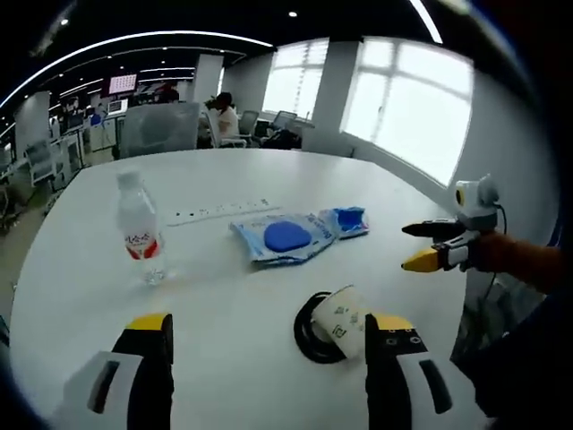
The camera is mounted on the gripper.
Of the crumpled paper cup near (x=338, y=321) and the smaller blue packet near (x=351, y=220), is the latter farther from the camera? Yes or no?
Yes
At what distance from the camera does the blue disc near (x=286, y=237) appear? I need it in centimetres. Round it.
38 centimetres
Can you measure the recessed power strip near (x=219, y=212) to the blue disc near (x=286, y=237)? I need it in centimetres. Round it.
18 centimetres
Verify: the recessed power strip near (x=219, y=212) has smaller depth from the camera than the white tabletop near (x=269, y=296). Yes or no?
No
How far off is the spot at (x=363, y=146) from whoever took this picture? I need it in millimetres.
2292 millimetres
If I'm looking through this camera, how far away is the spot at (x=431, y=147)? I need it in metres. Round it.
1.49 metres
